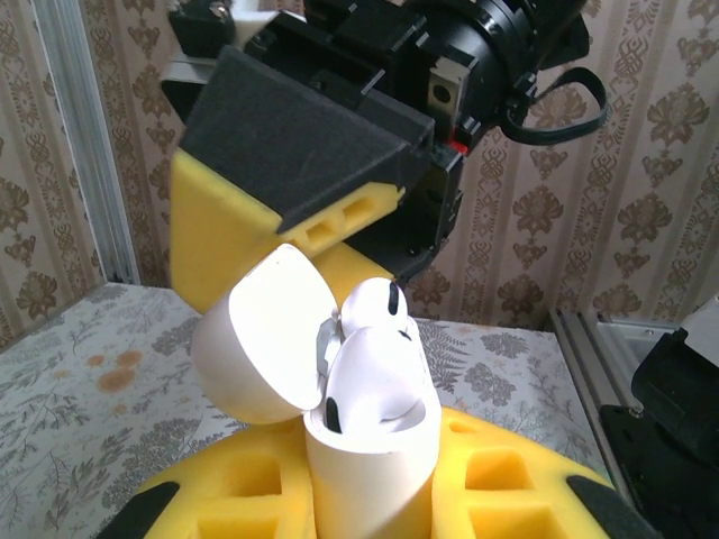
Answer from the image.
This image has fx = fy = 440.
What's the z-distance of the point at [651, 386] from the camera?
Maybe 34.2 centimeters.
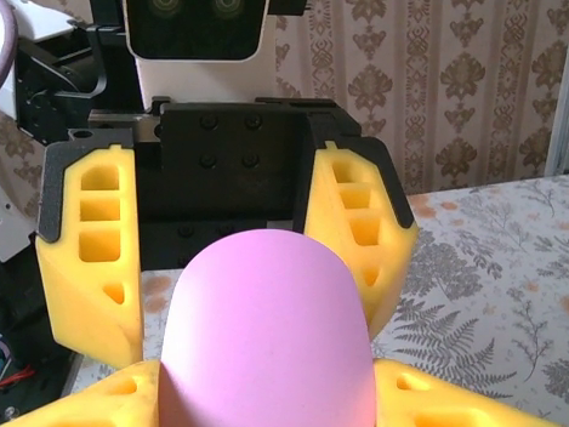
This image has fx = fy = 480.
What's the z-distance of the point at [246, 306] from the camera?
Maybe 9.0 centimeters.
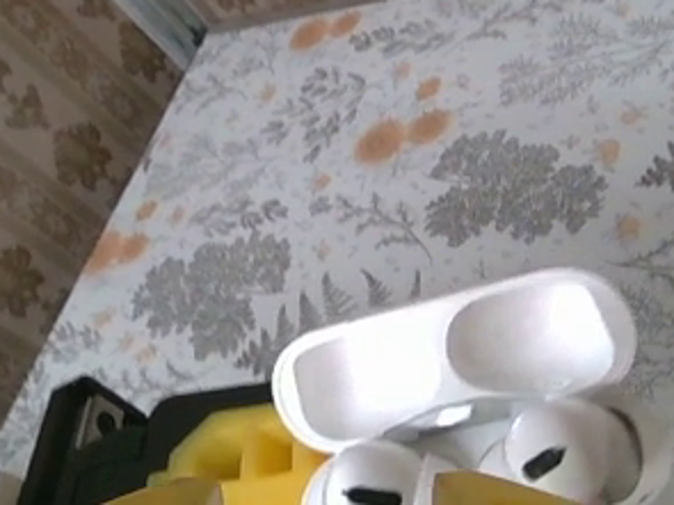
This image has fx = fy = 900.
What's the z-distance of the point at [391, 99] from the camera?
Maybe 68.0 centimeters.
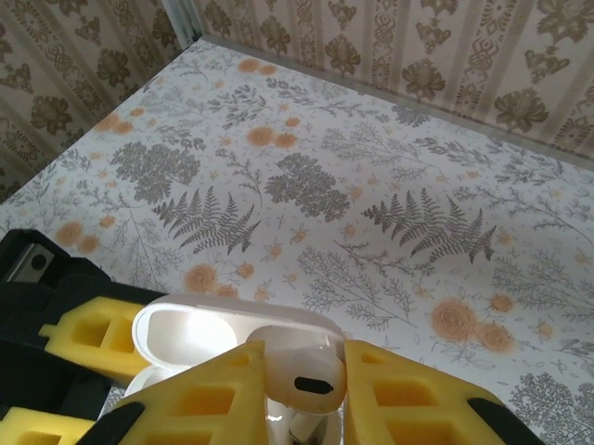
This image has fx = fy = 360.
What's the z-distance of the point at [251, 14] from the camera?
Maybe 65.3 centimeters.
